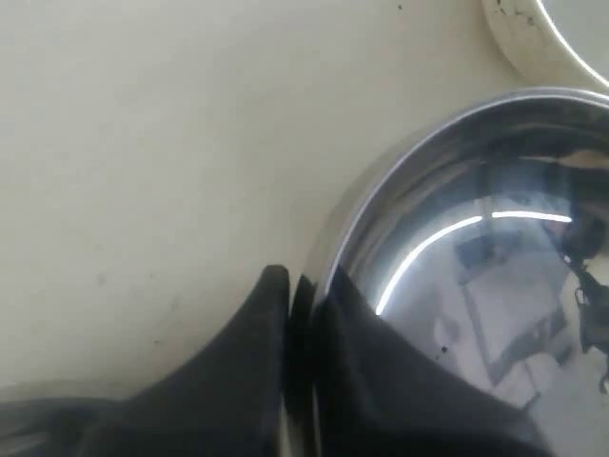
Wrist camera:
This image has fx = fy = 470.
Input: Taking depth into account, what's the distance between point <250, 33> and point <286, 322> (m)?
Output: 0.135 meters
Input: the depth at point <102, 398> (m)?
Output: 0.168 meters
Input: Which of point <299, 374> and point <226, 343> is at the front, depth-wise?
Output: point <226, 343>
Input: If I drew a straight line from point <226, 343> to point <61, 321>, how long would it be (m)?
Output: 0.113 meters
Input: Compute the depth of point <286, 322> in camera coordinates. I need it in m.
Output: 0.104 meters
Input: the camera and point <250, 33> more than 0.11 meters apart?
Output: yes
Input: Point <61, 321> is how far from the camera (m)?
Output: 0.168 meters
